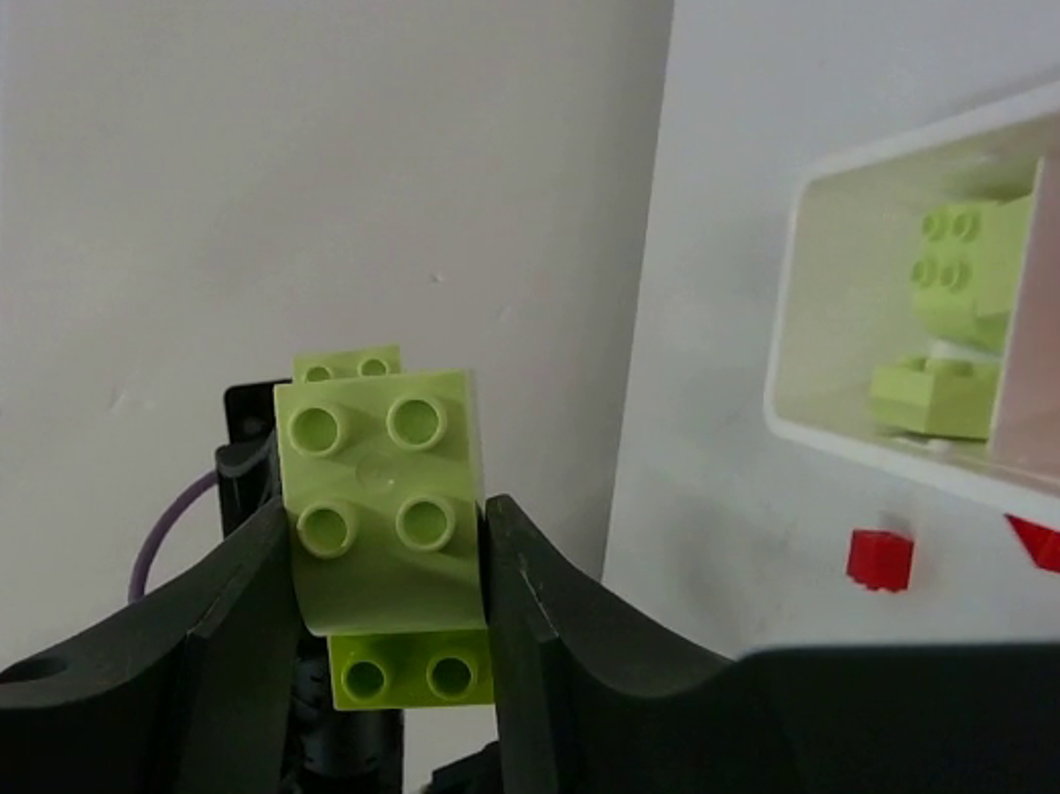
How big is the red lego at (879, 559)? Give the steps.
Real span ≈ 2.3 cm
Opposite edges: (876, 590), (883, 530)
Span in pixels = √((883 − 876)² + (590 − 530)²) = 60 px
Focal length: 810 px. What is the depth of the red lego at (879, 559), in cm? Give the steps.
Depth = focal length × real span / span in pixels = 810 × 2.3 / 60 = 31.0 cm
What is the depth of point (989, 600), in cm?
26.2
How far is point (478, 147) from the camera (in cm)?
69.8
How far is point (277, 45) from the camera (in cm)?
67.2
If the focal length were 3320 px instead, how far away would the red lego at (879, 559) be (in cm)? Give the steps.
Depth = focal length × real span / span in pixels = 3320 × 2.3 / 60 = 127.3 cm
